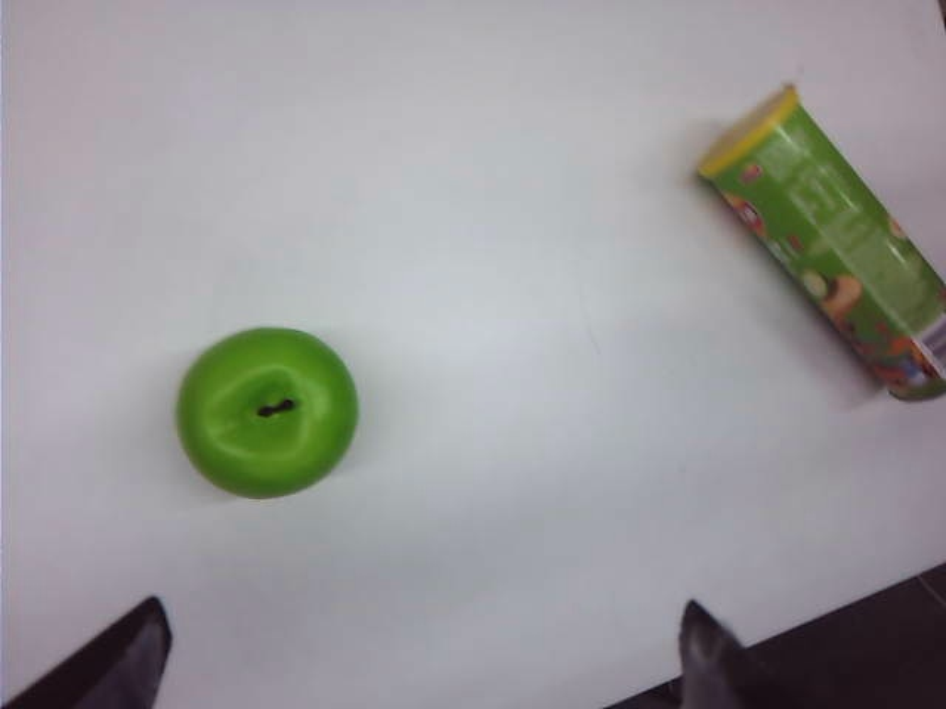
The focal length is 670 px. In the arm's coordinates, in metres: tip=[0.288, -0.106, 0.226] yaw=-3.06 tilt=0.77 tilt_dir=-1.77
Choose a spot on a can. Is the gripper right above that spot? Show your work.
Can: at (835, 244)
Going straight down, the gripper lands at: (325, 536)
Error right in the image ≈ 0.284 m
Error up in the image ≈ 0.179 m
Image right, in the arm's axes = (cos(yaw), sin(yaw)) = (cos(-3.06), sin(-3.06)) = (-0.997, -0.082)
Image up, in the arm's axes = (-sin(yaw), cos(yaw)) = (0.082, -0.997)
Move = error right × image right + error up × image up = 0.284 × (-0.997, -0.082) + 0.179 × (0.082, -0.997) = (-0.268, -0.202) m
Target = tip + move = (0.288, -0.106) + (-0.268, -0.202) = (0.020, -0.308) m
Distance to move = √((-0.268)² + (-0.202)²) = 0.336 m
Lined up (within 0.02 m)? 0.336 ≥ 0.02, so no
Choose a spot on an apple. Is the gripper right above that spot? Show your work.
Apple: at (268, 412)
Going straight down, the gripper lands at: (325, 536)
Error right in the image ≈ -0.033 m
Error up in the image ≈ 0.055 m
Image right, in the arm's axes = (cos(yaw), sin(yaw)) = (cos(-3.06), sin(-3.06)) = (-0.997, -0.082)
Image up, in the arm's axes = (-sin(yaw), cos(yaw)) = (0.082, -0.997)
Move = error right × image right + error up × image up = -0.033 × (-0.997, -0.082) + 0.055 × (0.082, -0.997) = (0.037, -0.052) m
Target = tip + move = (0.288, -0.106) + (0.037, -0.052) = (0.325, -0.158) m
Distance to move = √(0.037² + (-0.052)²) = 0.064 m
Lined up (within 0.02 m)? 0.064 ≥ 0.02, so no
